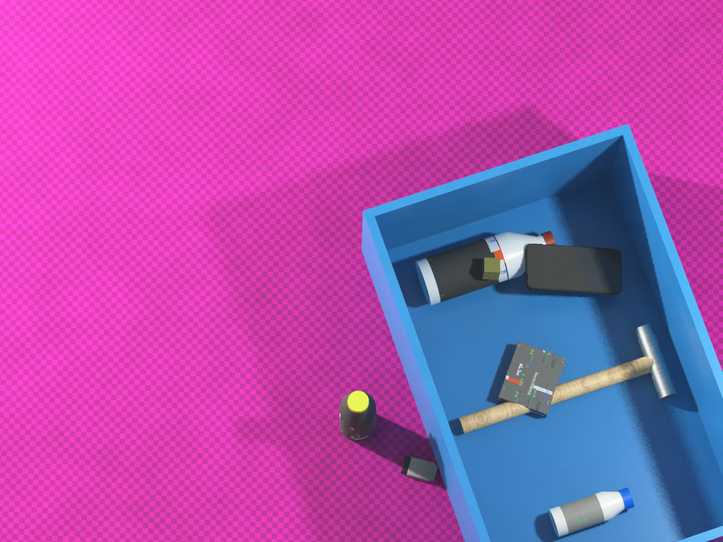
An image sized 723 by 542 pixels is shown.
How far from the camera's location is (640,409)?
4.66 meters

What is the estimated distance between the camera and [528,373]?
464.2 cm

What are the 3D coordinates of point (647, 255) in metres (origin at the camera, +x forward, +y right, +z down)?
(4.652, 0.418, -0.023)

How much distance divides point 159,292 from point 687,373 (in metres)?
0.79

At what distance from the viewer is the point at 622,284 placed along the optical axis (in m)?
4.70

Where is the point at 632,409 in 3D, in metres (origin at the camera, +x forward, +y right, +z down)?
(4.656, 0.396, 0.203)

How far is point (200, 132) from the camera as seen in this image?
475.8 centimetres

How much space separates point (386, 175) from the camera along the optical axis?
15.566ft

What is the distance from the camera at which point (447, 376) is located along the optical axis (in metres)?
4.67

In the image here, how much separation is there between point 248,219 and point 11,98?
0.40 metres

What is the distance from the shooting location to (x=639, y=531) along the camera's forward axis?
4.61m

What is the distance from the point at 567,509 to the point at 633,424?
0.562 ft

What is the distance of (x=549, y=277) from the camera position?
4.64m

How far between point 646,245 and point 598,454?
1.023 feet
